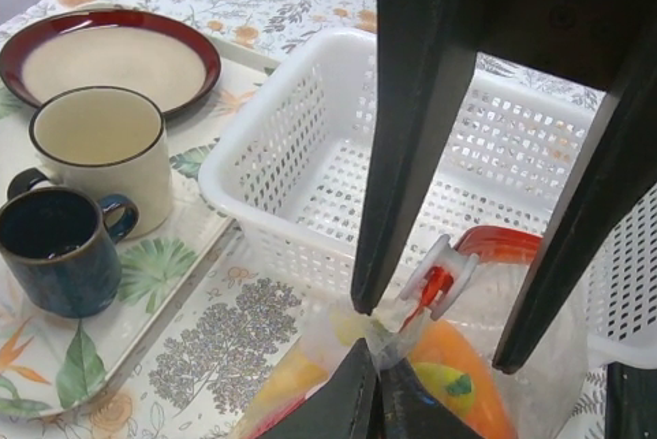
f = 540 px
Looking down from my wrist, is the blue cup off to my left?
Yep

Robot, how far are your fingertips from the white slotted basket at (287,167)?
Something like 35.6 cm.

Along the direction of approach, how far does the blue cup lie ahead of the tips?
Roughly 18.4 cm.

